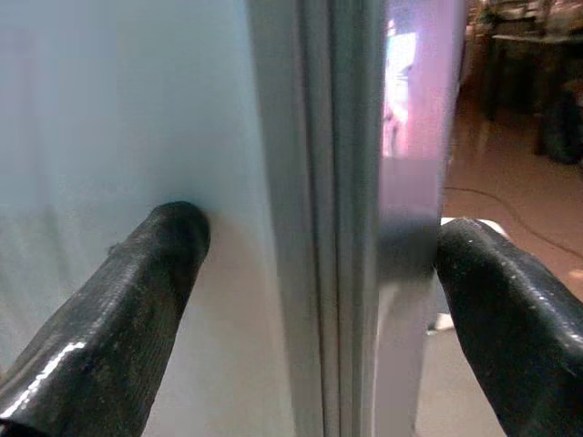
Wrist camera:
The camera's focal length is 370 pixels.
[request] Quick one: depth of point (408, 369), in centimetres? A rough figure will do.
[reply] Somewhere near 12cm.
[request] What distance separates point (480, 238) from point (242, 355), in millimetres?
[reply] 78mm or so.
